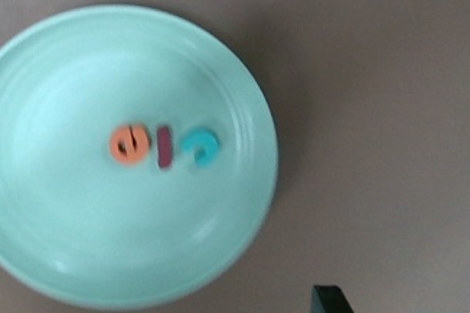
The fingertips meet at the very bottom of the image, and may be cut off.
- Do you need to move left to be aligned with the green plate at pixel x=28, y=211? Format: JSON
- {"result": true}
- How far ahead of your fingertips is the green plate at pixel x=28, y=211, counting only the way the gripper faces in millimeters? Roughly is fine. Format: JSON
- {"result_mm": 195}
